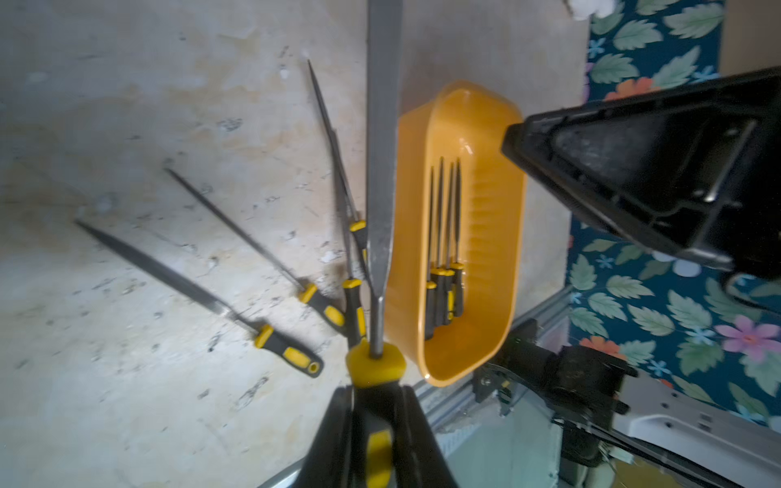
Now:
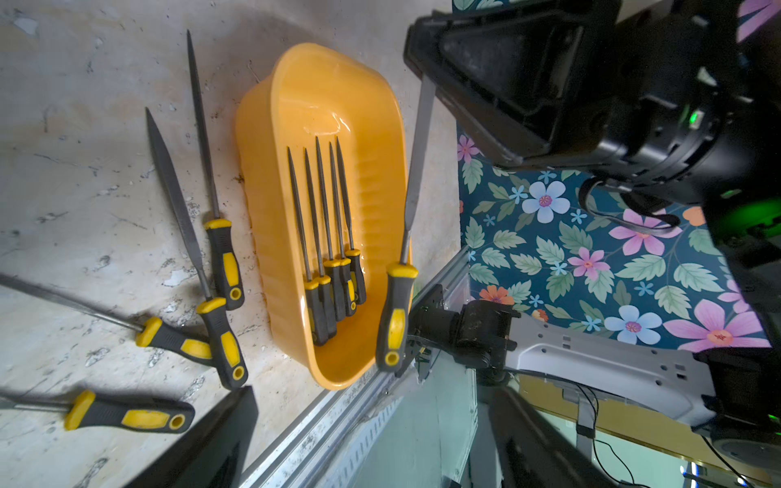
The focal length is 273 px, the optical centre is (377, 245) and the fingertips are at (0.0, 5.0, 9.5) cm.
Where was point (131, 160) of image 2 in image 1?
[318, 165]
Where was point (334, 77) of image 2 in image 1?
[470, 109]
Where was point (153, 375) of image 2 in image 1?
[301, 327]
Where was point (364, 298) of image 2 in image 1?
[461, 311]
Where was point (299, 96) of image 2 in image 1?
[440, 124]
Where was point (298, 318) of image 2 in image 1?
[415, 310]
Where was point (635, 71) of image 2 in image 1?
out of view
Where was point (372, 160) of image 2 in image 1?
[487, 182]
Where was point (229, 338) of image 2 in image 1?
[361, 312]
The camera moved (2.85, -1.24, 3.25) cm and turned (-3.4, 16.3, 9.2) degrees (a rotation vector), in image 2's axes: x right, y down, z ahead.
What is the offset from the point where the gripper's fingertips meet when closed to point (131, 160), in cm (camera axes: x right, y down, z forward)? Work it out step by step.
In image 1: (318, 165)
Lens distortion: small
Without the rotation = (318, 165) rotated by (3.4, -16.3, -9.2) degrees = (211, 155)
Disparity in x = 211 - 131 = 80 px
Pixels from centre = 211 - 377 = -166 px
Depth = (focal length * move right - pixels from centre * move ahead) / disparity = (273 * 2.85 - (-166) * 3.25) / 80 = (778.05 - (-539.5)) / 80 = 1317.55 / 80 = 16.5 cm
Right of the camera: about -14.9 cm
Down from the camera: about -4.9 cm
From the fingertips = (right, down, depth) - fingertips = (-14.9, -4.9, 16.5) - (0.0, 5.0, 9.5) = (-14.9, -9.9, 7.0) cm
Between the fingers? no
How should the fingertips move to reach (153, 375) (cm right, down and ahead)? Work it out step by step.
In image 1: (301, 327)
Lens distortion: small
Without the rotation = (301, 327) rotated by (3.4, -16.3, -9.2) degrees = (225, 337)
Disparity in x = 225 - 153 = 72 px
Pixels from centre = 225 - 377 = -152 px
Depth = (focal length * move right - pixels from centre * move ahead) / disparity = (273 * 2.85 - (-152) * 3.25) / 72 = (778.05 - (-494)) / 72 = 1272.05 / 72 = 17.7 cm
Right of the camera: about -14.6 cm
Down from the camera: about 7.8 cm
From the fingertips = (right, down, depth) - fingertips = (-14.6, 7.8, 17.7) - (0.0, 5.0, 9.5) = (-14.6, 2.8, 8.2) cm
Between the fingers? no
